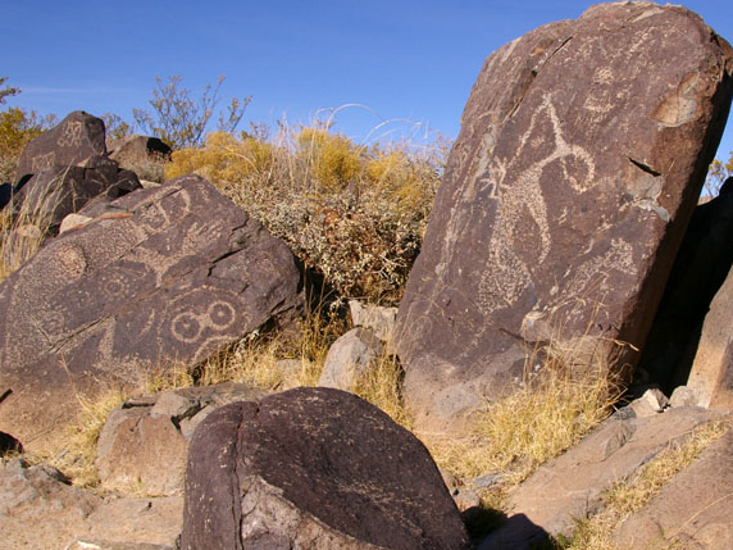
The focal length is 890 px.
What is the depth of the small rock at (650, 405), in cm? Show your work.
Edges: (636, 417), (666, 396)
Actual size ~ 19.3 cm
Size in pixels = sqrt((666 - 636)**2 + (417 - 396)**2) = 37 px
Distance = focal length * actual size / size in pixels = 890 * 19.3 / 37 = 464.2 cm
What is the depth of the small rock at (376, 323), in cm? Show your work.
Edges: (348, 304), (397, 313)
Actual size ~ 34.5 cm
Size in pixels = sqrt((397 - 348)**2 + (313 - 304)**2) = 50 px
Distance = focal length * actual size / size in pixels = 890 * 34.5 / 50 = 614.1 cm
